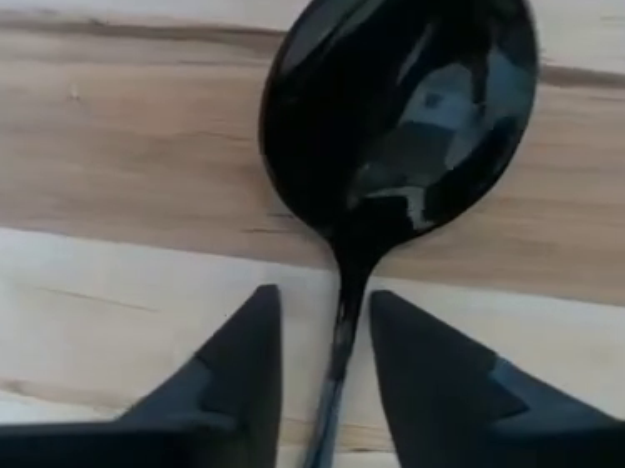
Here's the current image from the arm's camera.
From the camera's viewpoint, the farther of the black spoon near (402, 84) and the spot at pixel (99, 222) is the spot at pixel (99, 222).
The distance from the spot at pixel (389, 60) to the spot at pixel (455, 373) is 0.04 m.
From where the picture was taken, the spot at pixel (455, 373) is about 0.07 m away.
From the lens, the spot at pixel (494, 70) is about 0.08 m away.
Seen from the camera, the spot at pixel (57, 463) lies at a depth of 0.03 m.
